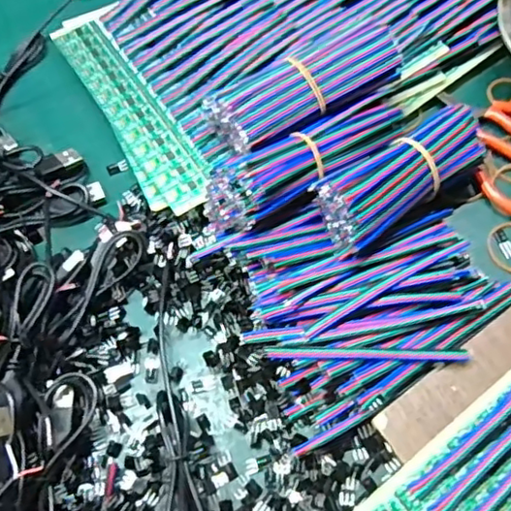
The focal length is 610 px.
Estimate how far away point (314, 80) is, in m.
0.32
